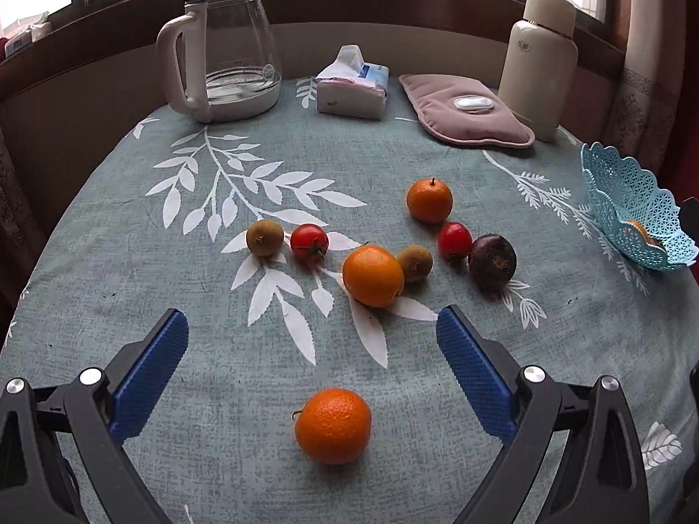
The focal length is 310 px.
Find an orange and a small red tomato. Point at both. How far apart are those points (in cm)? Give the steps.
Orange: at (333, 427), depth: about 10.8 cm
Small red tomato: at (308, 239), depth: about 21.4 cm
Difference in the image plane: about 7.3 cm
Depth difference = 21.4 - 10.8 = 10.6 cm
Distance = sqrt(difference in the image plane^2 + depth difference^2) = sqrt(7.3^2 + 10.6^2) = 12.9 cm
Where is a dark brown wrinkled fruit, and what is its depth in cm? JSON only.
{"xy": [493, 260], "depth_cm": 18.9}
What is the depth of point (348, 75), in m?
0.39
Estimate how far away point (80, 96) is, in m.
0.53
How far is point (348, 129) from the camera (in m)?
0.36
